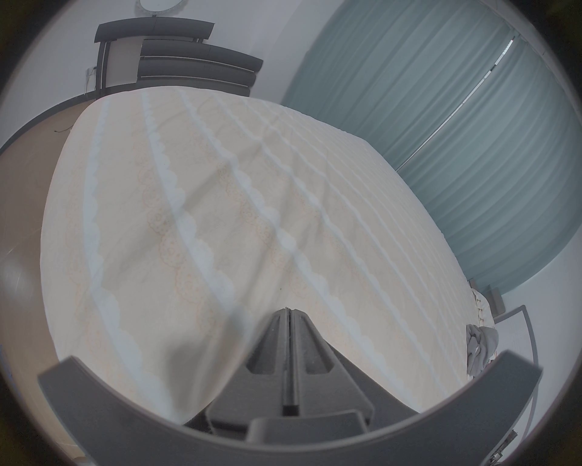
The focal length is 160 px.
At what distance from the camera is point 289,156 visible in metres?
0.249

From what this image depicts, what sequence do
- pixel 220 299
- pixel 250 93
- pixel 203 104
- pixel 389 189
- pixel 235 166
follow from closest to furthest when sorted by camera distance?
pixel 220 299 → pixel 235 166 → pixel 203 104 → pixel 389 189 → pixel 250 93

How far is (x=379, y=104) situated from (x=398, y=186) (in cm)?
104.1

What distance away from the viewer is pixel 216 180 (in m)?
0.149

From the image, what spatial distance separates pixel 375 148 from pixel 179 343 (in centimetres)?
166.5

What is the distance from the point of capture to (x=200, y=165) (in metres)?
0.149

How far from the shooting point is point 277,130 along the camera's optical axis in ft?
0.953

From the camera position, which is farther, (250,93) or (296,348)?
(250,93)

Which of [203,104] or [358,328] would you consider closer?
[358,328]

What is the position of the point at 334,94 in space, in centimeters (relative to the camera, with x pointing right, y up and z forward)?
(46.1, 143.1, 126.3)

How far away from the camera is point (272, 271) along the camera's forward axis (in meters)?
0.131

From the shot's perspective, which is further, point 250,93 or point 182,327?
point 250,93

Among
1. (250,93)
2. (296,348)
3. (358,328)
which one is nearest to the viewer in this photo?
(296,348)

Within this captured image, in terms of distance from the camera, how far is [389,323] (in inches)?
6.39

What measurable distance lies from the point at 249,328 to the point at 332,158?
373 millimetres

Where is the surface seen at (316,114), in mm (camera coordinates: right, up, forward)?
(297, 1321, 1487)

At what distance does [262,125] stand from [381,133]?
4.613ft

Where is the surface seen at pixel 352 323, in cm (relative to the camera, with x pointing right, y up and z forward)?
(6.3, -9.2, 13.9)

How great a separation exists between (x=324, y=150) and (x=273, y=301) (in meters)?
0.361

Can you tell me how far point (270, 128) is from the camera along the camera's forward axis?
0.936 feet

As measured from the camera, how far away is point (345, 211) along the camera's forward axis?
0.789ft

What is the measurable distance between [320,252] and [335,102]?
5.969ft

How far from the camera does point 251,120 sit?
266 millimetres
